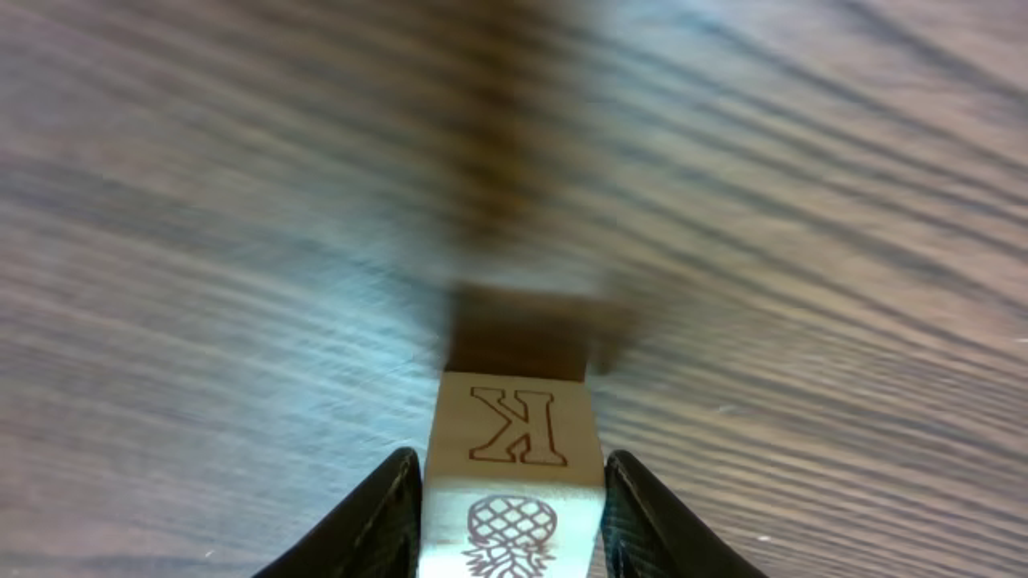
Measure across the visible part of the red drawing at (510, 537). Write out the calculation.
Physical span ≈ 1.3 cm
Edges: (471, 537), (550, 537)
Apparent span = 550 - 471 = 79 px
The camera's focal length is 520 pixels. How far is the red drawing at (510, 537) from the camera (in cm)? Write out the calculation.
Distance = focal length * physical span / apparent span = 520 * 1.3 / 79 = 8.6 cm
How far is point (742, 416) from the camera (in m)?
0.12
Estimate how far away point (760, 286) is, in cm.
10.1
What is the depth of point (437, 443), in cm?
9.0
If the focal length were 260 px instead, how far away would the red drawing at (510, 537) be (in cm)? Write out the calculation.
Distance = focal length * physical span / apparent span = 260 * 1.3 / 79 = 4.3 cm
